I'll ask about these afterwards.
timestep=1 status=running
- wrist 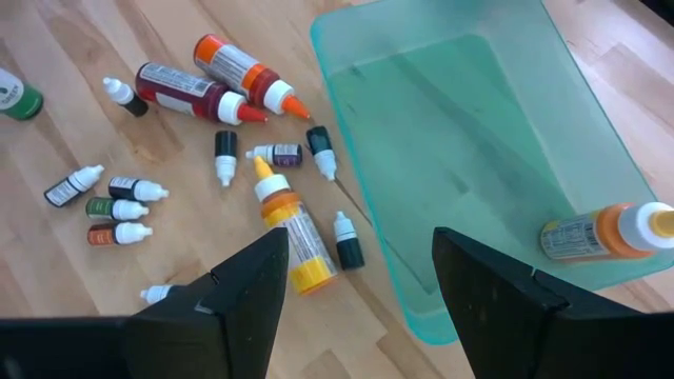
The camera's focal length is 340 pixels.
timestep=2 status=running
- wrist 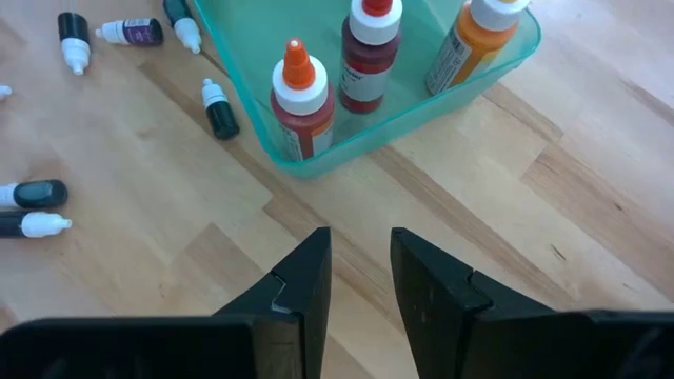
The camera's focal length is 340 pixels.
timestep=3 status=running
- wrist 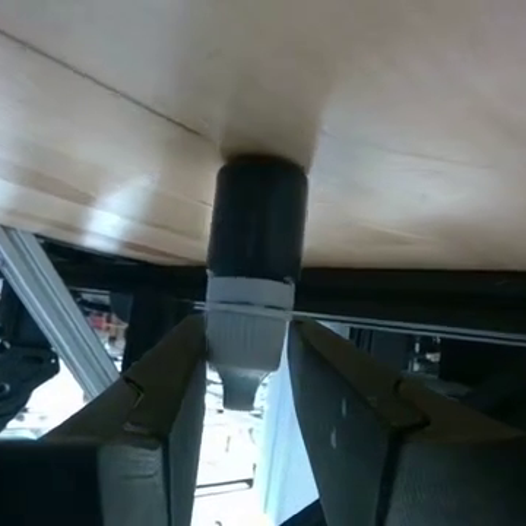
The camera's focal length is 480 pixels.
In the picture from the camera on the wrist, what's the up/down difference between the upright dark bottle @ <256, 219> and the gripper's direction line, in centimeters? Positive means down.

-3.0

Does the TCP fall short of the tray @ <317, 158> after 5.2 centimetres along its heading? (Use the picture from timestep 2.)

yes

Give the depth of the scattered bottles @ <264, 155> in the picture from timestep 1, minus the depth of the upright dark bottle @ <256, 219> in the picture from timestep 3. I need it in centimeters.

19.8

